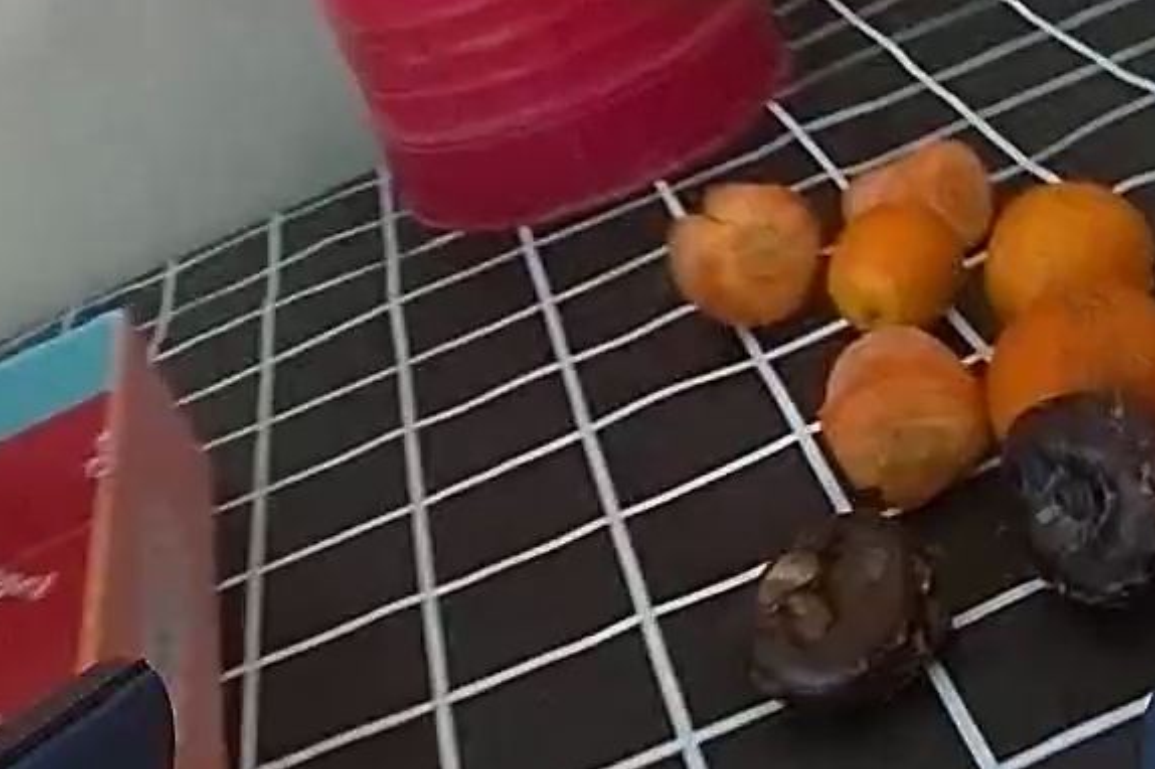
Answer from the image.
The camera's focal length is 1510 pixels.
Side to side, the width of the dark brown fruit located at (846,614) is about 0.033 meters.
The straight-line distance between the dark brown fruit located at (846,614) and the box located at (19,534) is 0.267 meters.
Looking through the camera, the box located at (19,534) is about 0.408 meters away.
